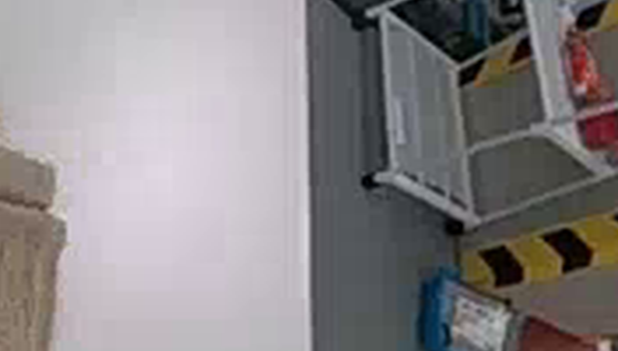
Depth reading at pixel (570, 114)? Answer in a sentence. Pixel (570, 114) lies at roughly 186 centimeters from the camera.
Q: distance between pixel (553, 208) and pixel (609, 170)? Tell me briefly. Straight-line distance, pixel (553, 208) to pixel (609, 170): 21 centimeters.
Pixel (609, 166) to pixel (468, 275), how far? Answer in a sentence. The Euclidean distance from pixel (609, 166) to pixel (468, 275) measures 51 centimeters.
